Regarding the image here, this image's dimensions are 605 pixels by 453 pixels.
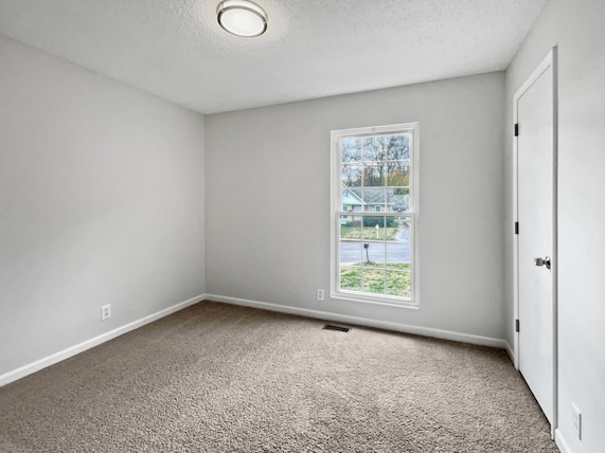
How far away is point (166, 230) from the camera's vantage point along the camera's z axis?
145 inches

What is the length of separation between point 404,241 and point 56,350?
3.24 metres

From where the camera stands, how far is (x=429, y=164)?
9.69 feet

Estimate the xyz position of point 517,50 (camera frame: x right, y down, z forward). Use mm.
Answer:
(1664, -1366, 2281)

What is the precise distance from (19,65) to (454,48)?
3.27 m

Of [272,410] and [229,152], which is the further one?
[229,152]

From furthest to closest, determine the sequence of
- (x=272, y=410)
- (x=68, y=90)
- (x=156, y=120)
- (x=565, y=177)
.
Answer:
(x=156, y=120) → (x=68, y=90) → (x=272, y=410) → (x=565, y=177)

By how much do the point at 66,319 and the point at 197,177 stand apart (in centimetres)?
207

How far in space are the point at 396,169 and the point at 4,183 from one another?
325 centimetres

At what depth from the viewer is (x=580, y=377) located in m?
1.41

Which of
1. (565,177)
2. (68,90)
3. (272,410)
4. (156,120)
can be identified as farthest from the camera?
(156,120)

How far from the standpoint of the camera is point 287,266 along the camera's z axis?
146 inches

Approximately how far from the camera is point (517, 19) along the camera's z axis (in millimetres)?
1927

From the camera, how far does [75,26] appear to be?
2.12 m

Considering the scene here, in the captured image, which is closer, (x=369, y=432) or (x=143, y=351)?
(x=369, y=432)

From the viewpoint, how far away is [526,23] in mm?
1966

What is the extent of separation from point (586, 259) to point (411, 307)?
1905 millimetres

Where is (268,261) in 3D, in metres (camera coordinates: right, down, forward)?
(-0.41, 0.43, 3.83)

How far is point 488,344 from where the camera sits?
2.81 meters

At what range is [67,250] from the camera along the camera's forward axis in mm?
2708

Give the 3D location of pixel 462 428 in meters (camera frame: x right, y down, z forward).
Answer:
(0.93, 1.16, 1.79)

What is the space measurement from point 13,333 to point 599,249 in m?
3.63

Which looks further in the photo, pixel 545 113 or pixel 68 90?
pixel 68 90
